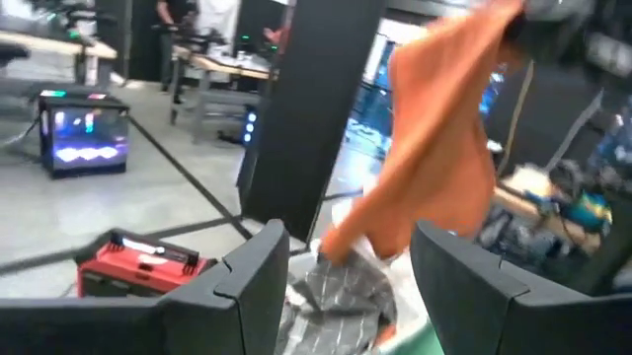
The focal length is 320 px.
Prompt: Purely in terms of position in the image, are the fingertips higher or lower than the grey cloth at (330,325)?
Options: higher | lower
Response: higher

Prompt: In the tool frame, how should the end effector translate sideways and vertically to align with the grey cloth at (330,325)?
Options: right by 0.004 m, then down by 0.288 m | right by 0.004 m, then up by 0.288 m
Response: right by 0.004 m, then down by 0.288 m

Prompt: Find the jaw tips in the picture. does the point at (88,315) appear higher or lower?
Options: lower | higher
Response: lower

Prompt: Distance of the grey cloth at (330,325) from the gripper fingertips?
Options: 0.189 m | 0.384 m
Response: 0.384 m

